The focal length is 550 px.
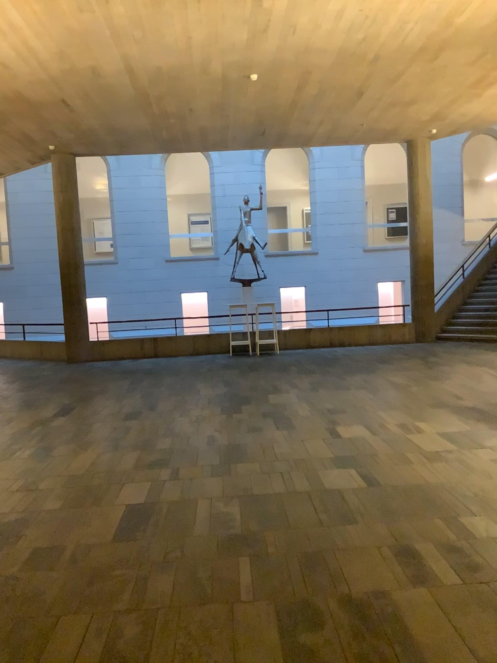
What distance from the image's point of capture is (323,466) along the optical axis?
457cm

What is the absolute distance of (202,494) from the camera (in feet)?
13.4

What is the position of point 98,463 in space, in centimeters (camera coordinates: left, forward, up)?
(132, 488, -124)

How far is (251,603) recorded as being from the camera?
267cm

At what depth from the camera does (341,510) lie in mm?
3686

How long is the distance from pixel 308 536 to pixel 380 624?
2.97 ft

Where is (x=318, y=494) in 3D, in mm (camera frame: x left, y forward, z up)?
(-512, 3971, -1230)

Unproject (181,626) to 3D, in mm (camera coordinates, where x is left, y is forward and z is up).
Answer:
(303, 2520, -1385)

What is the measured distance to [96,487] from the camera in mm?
4309

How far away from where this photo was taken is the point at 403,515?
357 centimetres

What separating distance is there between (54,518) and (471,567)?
8.69ft

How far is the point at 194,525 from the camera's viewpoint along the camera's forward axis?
11.6 ft

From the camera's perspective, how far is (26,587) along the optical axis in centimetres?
288

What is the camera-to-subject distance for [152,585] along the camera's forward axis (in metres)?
2.87
